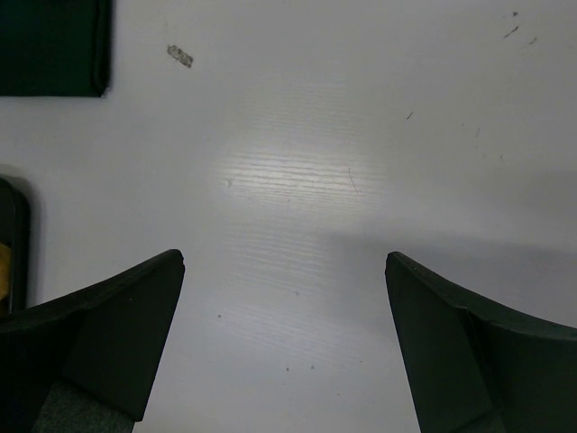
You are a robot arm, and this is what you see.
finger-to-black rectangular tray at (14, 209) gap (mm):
353
